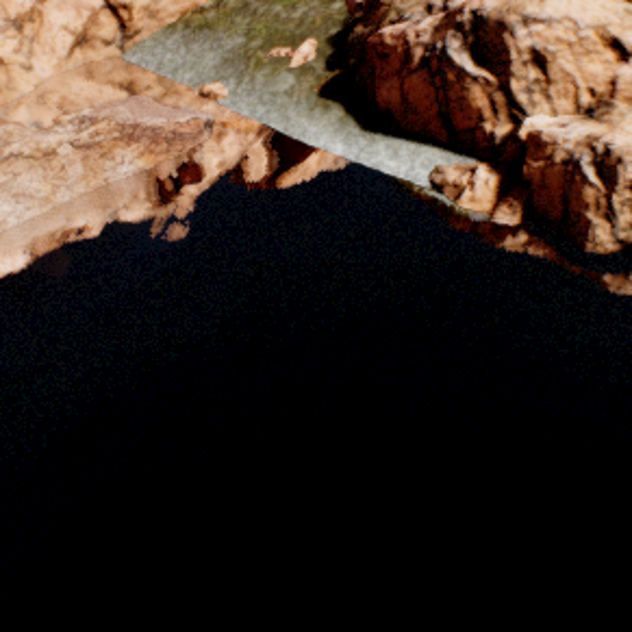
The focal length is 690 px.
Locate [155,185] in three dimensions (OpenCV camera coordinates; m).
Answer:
(-5.52, -4.52, 22.90)

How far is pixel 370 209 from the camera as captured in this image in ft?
67.7

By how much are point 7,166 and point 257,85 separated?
10606mm

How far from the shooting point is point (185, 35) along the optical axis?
31.8 metres

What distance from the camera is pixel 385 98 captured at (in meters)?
22.9

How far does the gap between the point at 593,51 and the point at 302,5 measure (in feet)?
48.0

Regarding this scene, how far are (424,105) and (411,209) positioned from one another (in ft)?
13.1

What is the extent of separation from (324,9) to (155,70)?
853cm

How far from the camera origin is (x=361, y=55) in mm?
24630

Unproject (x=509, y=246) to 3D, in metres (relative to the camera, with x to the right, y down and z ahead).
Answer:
(4.94, -2.00, 18.81)

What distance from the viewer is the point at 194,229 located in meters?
20.7

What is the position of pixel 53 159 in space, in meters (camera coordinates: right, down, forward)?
(-9.01, -5.37, 22.37)

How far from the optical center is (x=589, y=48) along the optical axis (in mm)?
19505

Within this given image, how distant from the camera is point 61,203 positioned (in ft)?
74.2

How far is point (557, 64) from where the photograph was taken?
19718 millimetres

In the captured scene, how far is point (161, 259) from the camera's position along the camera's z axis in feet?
64.6
